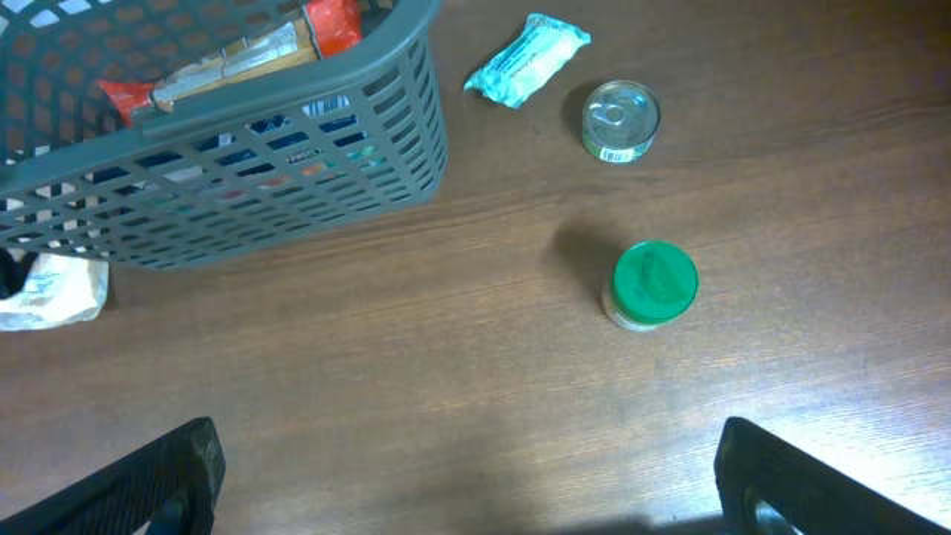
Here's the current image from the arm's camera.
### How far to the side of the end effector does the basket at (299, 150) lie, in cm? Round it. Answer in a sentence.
With respect to the gripper tips, the lateral displacement of the basket at (299, 150) is 11 centimetres left.

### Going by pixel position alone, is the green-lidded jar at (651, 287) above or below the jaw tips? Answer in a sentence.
The green-lidded jar at (651, 287) appears above the jaw tips in the camera image.

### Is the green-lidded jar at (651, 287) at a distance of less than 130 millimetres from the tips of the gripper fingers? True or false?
False.

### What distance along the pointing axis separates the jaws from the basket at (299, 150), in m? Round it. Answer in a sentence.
The forward distance from the fingertips along the gripper's pointing direction to the basket at (299, 150) is 0.24 metres.

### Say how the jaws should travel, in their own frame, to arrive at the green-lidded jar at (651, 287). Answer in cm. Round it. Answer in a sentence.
The fingertips will meet the green-lidded jar at (651, 287) after a gripper-frame move of 14 centimetres right, 10 centimetres down and 27 centimetres forward.

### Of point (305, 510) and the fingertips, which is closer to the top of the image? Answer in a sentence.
The fingertips are nearer the top of the image than point (305, 510).

